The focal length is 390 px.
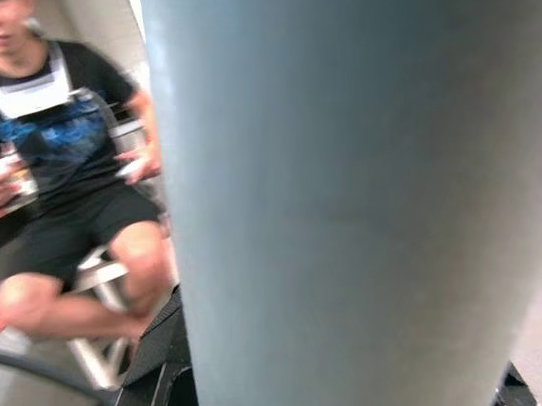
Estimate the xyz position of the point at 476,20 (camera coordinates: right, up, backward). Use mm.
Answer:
(21, 19, -39)

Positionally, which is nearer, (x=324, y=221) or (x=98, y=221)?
(x=324, y=221)

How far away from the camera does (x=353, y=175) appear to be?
4.5 centimetres

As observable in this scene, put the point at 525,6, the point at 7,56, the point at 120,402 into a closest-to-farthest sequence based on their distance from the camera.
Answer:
1. the point at 525,6
2. the point at 120,402
3. the point at 7,56

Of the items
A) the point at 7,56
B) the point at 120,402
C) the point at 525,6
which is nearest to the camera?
the point at 525,6

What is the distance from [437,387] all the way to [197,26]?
60 mm

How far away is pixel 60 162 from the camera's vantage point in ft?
3.456

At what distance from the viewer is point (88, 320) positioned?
3.205 feet

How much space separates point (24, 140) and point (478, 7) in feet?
3.920

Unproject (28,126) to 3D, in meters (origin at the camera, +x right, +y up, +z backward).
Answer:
(-0.646, 0.205, -1.008)

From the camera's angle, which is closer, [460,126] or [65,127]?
[460,126]

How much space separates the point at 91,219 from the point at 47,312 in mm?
285

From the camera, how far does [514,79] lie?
4.1cm

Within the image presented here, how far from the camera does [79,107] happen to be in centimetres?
105.5

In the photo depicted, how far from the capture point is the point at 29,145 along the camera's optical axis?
101.6 cm

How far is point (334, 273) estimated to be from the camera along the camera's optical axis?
0.049 m

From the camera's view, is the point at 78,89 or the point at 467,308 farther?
the point at 78,89

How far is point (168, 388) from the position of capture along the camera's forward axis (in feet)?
0.204

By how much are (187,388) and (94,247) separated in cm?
113.9

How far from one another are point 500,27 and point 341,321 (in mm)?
39

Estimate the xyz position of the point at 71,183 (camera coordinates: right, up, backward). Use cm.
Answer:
(-57.1, 5.7, -108.2)

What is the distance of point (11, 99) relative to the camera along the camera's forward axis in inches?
38.46
